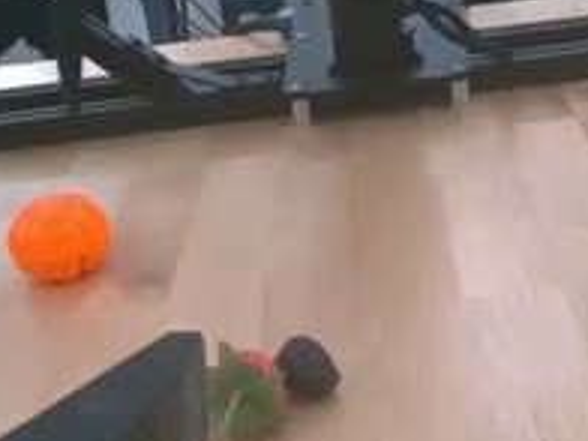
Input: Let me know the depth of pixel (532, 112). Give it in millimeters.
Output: 624
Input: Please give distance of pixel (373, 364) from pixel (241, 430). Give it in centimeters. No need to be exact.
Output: 7
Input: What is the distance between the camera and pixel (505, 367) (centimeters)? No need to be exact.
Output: 40
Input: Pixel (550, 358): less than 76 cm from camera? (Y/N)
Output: Y
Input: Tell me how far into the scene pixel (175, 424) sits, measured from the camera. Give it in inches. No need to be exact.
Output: 4
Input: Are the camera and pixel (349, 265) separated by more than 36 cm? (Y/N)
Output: Y
